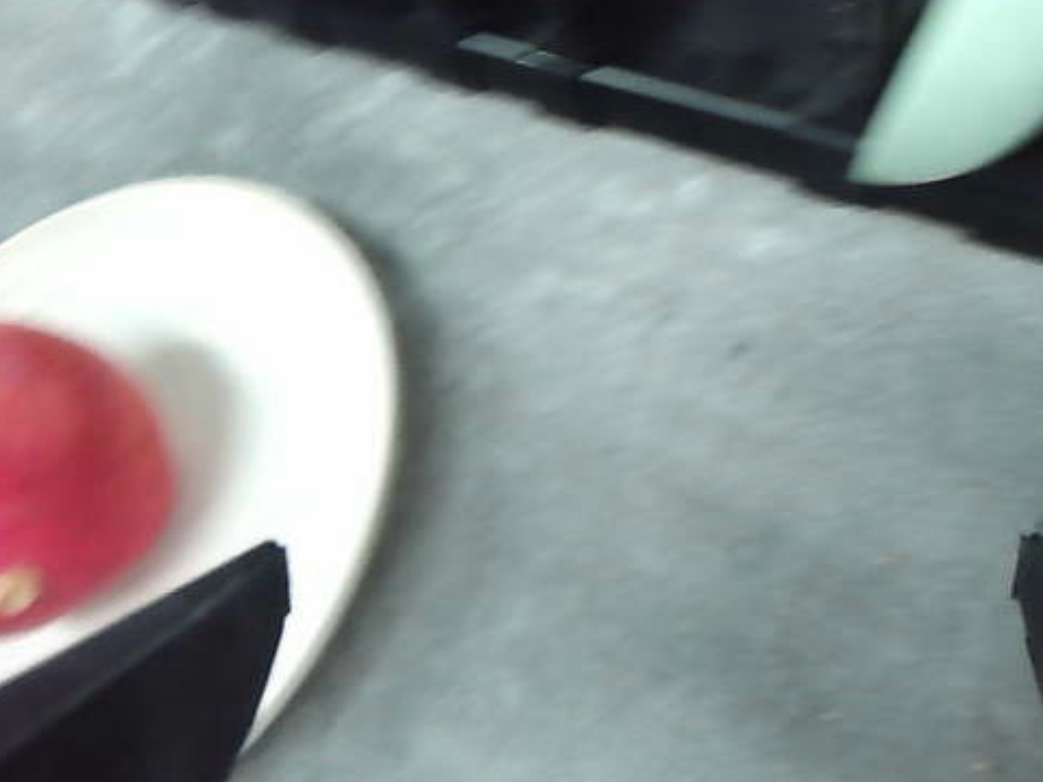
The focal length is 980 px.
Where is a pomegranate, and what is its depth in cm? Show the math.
Location: (55, 499)
Opposite edges: (55, 336), (55, 615)
Apparent size = 615 − 336 = 279 px
Actual size ≈ 6.8 cm
Depth = focal length × actual size ÷ apparent size = 980 × 6.8 ÷ 279 = 23.9 cm
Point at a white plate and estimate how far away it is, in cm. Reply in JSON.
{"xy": [210, 284], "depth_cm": 31.3}
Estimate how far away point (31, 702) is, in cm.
8.3
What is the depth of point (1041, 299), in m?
0.240
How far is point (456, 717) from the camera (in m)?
0.232
